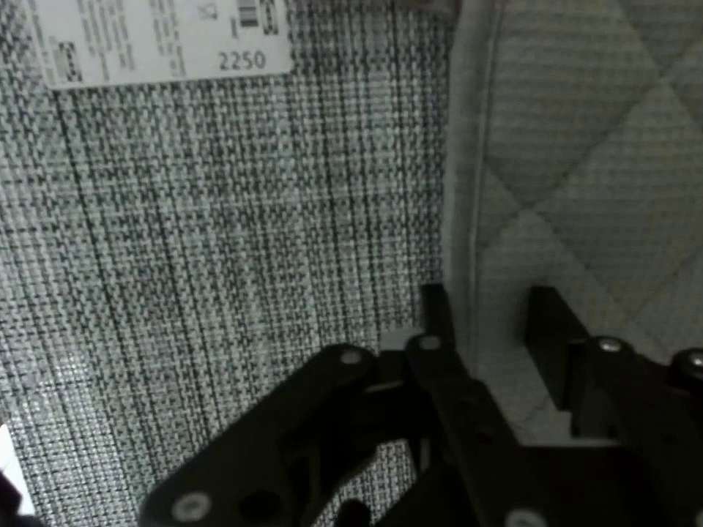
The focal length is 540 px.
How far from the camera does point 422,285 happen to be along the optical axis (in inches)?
6.38

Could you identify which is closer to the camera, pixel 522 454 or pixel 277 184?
pixel 522 454

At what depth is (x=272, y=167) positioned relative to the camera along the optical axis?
0.486 ft

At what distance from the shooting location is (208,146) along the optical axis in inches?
5.70

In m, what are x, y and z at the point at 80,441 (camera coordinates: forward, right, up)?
(0.167, -0.080, -0.053)

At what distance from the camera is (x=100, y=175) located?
0.474ft

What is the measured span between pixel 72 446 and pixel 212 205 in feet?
0.28

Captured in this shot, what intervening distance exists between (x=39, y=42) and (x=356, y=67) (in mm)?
76

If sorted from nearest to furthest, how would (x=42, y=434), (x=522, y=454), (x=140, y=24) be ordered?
(x=522, y=454)
(x=140, y=24)
(x=42, y=434)

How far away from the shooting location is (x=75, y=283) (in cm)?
15.2

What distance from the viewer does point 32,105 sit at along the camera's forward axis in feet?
0.45

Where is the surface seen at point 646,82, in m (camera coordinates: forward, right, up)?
(0.149, 0.085, 0.052)

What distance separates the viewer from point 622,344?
124 mm

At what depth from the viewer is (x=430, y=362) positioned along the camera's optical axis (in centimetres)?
11.8

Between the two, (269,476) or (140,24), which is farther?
(140,24)

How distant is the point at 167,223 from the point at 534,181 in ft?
0.34

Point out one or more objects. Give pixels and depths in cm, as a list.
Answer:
- woven grey placemat (246, 205): 15.0 cm

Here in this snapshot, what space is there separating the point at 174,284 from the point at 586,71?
5.08 inches
